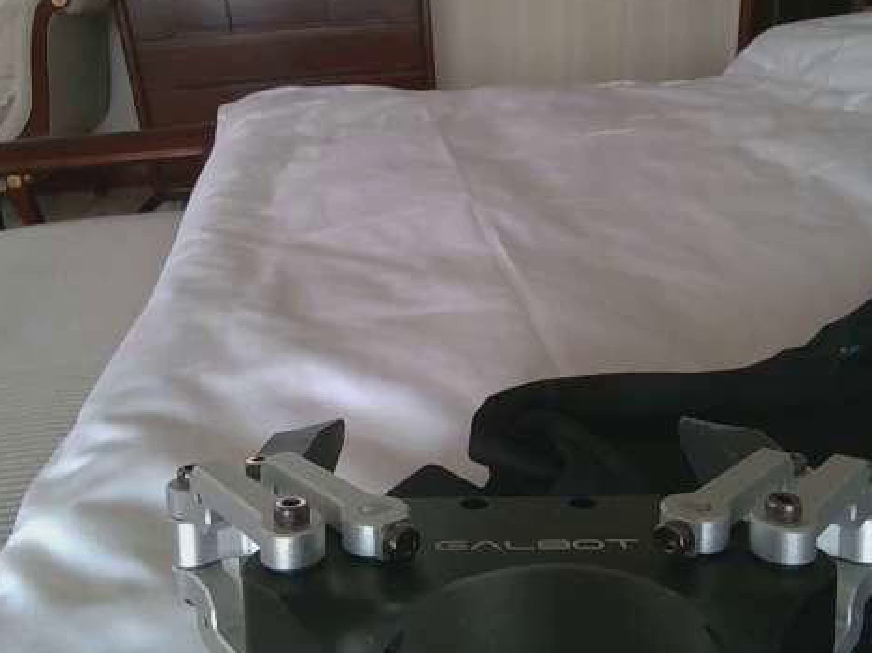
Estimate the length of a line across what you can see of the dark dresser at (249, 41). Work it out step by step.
Real span ≈ 113.5 cm
Edges: (126, 53), (431, 25)
Span in pixels = √((431 - 126)² + (53 - 25)²) = 306 px
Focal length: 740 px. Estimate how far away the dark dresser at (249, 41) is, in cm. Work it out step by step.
Depth = focal length · real span / span in pixels = 740 · 113.5 / 306 = 274.5 cm
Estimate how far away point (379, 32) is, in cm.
283.4
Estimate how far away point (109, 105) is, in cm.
311.1
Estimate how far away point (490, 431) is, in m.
0.346
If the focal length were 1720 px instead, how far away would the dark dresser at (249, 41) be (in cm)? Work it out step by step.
Depth = focal length · real span / span in pixels = 1720 · 113.5 / 306 = 638.0 cm
